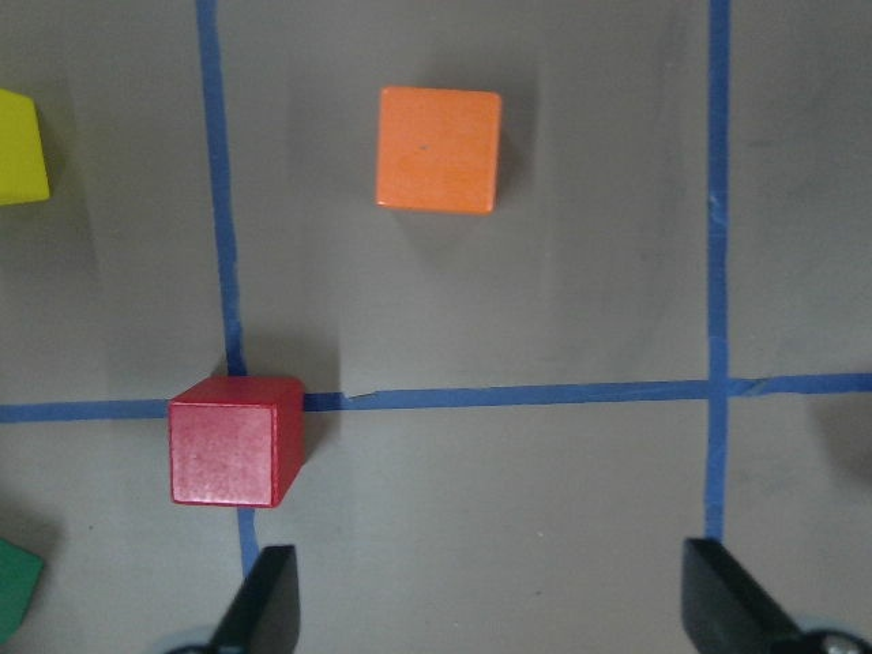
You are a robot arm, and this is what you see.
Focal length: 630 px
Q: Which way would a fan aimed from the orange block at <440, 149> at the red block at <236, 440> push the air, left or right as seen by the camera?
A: left
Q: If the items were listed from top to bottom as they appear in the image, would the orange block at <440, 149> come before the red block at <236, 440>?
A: yes
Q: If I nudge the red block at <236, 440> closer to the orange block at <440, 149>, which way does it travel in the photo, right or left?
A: right
